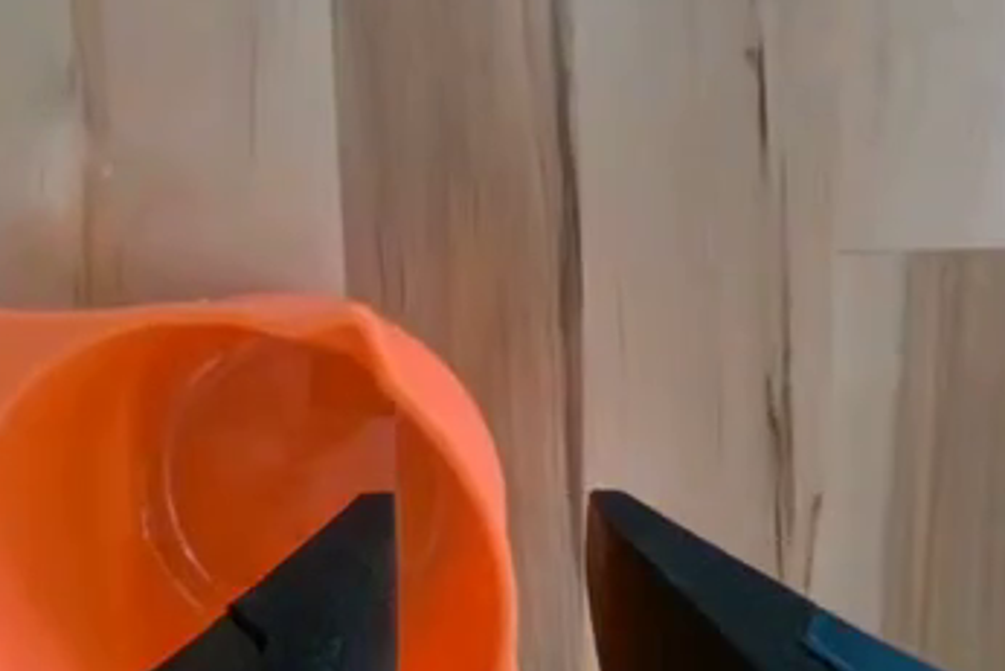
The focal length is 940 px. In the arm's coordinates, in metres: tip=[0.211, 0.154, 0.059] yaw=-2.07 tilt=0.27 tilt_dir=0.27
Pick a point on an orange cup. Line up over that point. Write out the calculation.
Orange cup: pixel (88, 463)
Spot straight below the gripper: (540, 402)
Offset right in the image ≈ -0.079 m
Offset up in the image ≈ -0.008 m
Image right, in the arm's axes = (cos(yaw), sin(yaw)) = (cos(-2.07), sin(-2.07)) = (-0.479, -0.878)
Image up, in the arm's axes = (-sin(yaw), cos(yaw)) = (0.878, -0.479)
Move = offset right × image right + offset up × image up = -0.079 × (-0.479, -0.878) + (-0.008) × (0.878, -0.479) = (0.031, 0.073) m
Target = tip + move = (0.211, 0.154) + (0.031, 0.073) = (0.242, 0.227) m
Distance to move = √(0.031² + 0.073²) = 0.079 m
Lined up already (within 0.02 m)? 0.079 ≥ 0.02, so no
